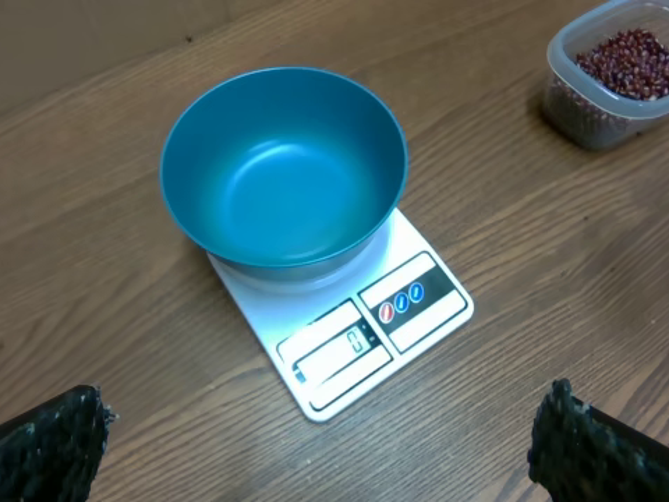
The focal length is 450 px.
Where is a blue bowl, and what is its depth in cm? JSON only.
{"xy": [286, 158], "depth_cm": 37.8}
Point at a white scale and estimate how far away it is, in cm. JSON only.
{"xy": [344, 325], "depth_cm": 33.7}
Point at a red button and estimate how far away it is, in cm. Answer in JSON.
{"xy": [385, 313], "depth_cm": 34.2}
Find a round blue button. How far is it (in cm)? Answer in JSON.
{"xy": [416, 292], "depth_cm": 34.9}
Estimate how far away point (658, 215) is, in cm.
39.9
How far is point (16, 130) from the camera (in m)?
0.462
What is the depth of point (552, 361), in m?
0.342
